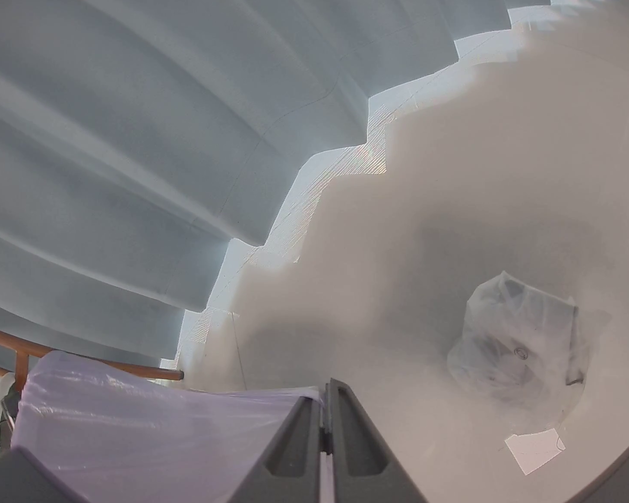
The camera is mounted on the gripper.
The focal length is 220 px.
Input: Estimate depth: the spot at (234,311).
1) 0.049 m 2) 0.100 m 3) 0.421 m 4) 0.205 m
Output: 3
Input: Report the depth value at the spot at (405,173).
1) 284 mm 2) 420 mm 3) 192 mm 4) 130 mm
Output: 1
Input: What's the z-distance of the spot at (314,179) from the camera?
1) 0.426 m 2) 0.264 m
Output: 1
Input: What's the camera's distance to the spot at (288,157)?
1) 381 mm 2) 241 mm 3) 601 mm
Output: 1
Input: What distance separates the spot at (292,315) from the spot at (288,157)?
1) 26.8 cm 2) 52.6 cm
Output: 1
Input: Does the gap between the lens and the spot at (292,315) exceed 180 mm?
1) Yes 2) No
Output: 1
